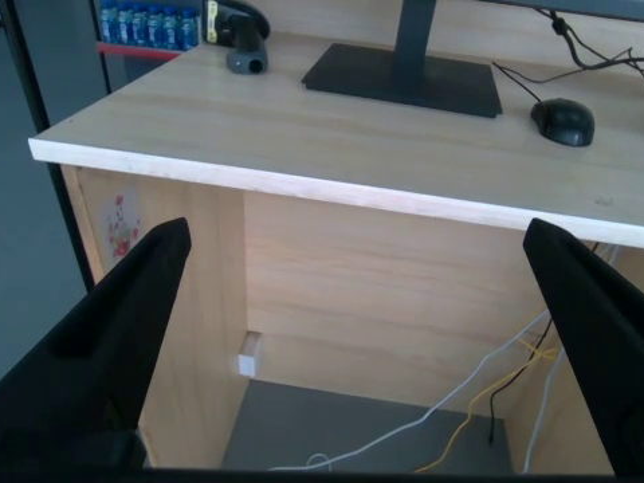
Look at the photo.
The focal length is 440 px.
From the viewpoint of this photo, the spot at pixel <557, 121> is 46 cm away.
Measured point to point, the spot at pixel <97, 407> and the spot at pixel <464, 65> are 67 cm apart.
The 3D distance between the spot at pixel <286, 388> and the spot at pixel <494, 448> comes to 59 cm.
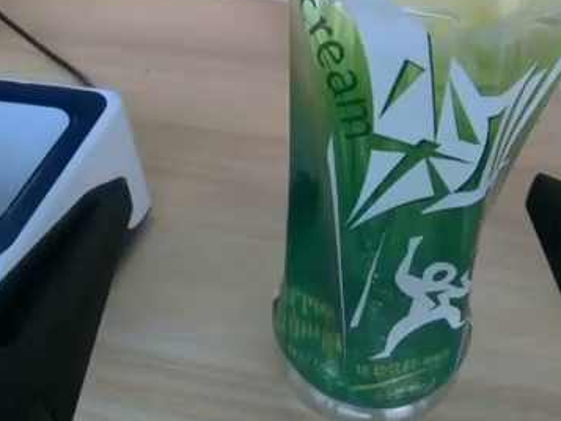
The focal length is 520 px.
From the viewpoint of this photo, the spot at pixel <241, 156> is 27 cm away.
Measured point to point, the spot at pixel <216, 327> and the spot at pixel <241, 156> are 11 cm apart.
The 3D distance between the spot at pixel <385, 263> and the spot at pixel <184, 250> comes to 12 cm.
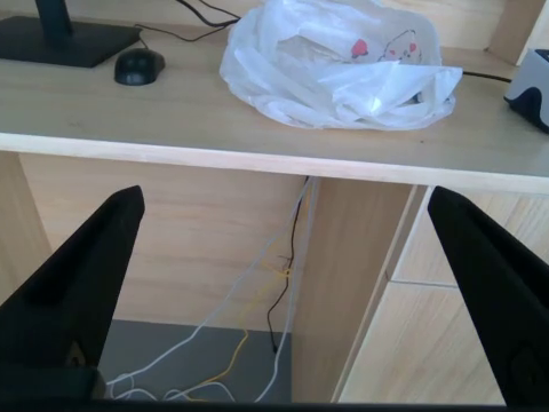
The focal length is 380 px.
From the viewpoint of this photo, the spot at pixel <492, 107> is 50 cm away.
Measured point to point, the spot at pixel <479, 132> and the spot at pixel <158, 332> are 114 cm apart.
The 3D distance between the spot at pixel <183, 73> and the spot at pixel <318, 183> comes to 46 cm.
